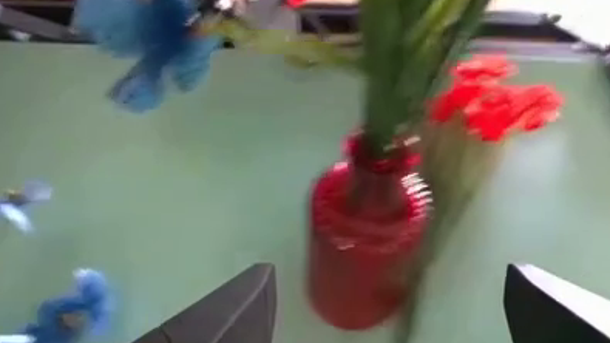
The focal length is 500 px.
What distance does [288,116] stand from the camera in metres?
0.391

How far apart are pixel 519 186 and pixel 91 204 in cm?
29.4

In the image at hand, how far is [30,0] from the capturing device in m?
0.446

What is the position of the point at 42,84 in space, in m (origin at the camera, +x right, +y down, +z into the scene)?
(-0.199, -0.066, 0.407)

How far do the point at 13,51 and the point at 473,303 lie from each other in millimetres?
399

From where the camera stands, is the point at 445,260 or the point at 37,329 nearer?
the point at 37,329

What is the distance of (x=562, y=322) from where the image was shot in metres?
0.077

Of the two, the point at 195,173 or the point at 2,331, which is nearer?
the point at 2,331

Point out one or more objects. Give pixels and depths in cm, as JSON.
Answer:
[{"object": "vase", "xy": [366, 247], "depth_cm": 21.7}]

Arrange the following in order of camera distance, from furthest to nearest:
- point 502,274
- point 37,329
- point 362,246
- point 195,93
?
1. point 195,93
2. point 502,274
3. point 37,329
4. point 362,246

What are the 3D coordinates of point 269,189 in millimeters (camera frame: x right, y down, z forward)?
(-23, 13, 347)

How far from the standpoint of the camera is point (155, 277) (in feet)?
1.000

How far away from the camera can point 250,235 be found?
323 millimetres

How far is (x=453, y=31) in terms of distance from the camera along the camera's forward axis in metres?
0.163

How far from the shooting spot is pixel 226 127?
38.3cm

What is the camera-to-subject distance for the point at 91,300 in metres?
0.271

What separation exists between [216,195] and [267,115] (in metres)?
0.082

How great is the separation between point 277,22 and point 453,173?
0.624 feet
